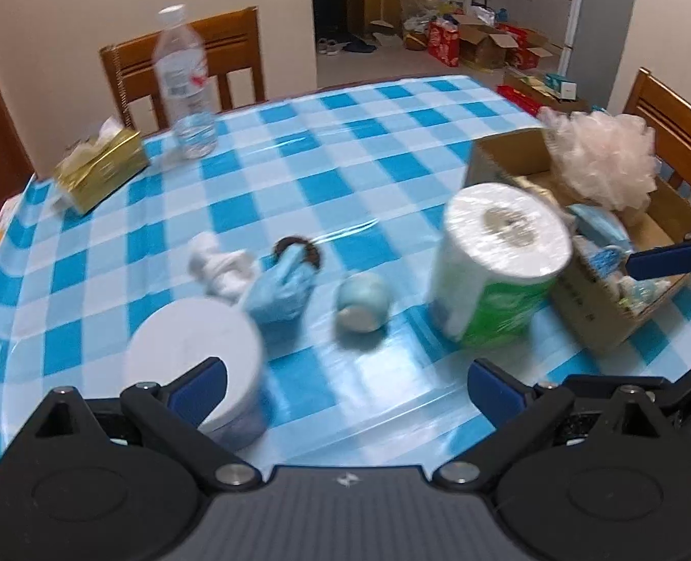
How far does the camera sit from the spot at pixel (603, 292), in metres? Roughly 0.264 metres.
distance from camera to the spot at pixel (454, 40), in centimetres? Close to 265.4 centimetres.
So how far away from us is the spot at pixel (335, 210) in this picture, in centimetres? Around 42.9 centimetres.
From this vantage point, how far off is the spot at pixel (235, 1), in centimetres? Estimated at 153.4 centimetres.
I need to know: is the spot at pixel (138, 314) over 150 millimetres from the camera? Yes.
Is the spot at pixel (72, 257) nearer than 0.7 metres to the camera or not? Yes.
